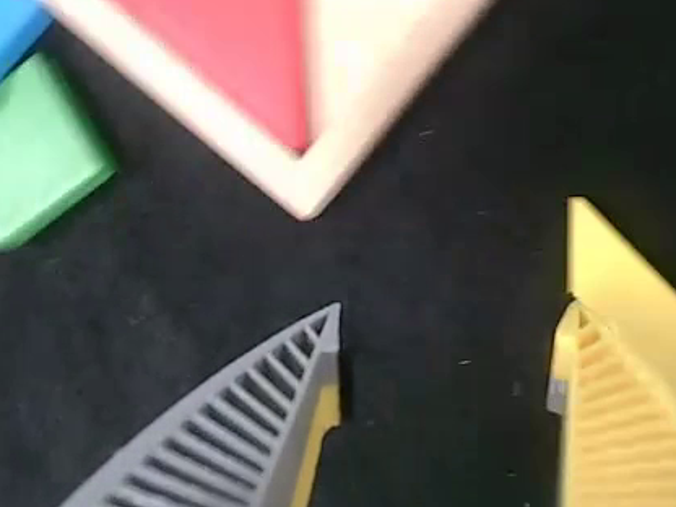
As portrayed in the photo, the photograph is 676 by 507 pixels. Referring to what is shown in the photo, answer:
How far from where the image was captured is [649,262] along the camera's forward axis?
0.170 m

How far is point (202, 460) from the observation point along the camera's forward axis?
0.312 feet

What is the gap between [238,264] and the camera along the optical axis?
0.193m

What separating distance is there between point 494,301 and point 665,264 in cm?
4.1

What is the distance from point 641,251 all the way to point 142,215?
0.126 meters

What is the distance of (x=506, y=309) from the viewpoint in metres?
0.178

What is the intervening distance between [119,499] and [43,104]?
0.132m

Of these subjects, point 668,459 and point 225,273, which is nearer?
point 668,459

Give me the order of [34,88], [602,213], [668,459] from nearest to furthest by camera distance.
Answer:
[668,459] → [602,213] → [34,88]

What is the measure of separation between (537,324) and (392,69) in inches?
2.80

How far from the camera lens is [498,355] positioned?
0.180m

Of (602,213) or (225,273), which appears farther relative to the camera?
(225,273)

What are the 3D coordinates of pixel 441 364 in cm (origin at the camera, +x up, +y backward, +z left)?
(-2.7, -18.3, -2.6)

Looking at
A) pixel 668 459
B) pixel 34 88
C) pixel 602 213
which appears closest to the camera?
pixel 668 459

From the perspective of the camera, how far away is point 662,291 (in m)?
0.167

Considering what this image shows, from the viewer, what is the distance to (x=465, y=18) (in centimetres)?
17.3

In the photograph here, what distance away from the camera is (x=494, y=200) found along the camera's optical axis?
0.581 feet

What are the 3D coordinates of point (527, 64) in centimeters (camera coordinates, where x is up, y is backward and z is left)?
(4.5, -17.3, -4.5)

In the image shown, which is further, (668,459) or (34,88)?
(34,88)

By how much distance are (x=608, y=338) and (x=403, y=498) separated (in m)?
0.088

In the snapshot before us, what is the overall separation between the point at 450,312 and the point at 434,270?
0.44 inches

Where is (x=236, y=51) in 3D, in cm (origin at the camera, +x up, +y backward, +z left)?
(5.0, -18.1, 2.5)

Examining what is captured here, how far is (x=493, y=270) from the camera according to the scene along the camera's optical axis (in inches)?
7.02
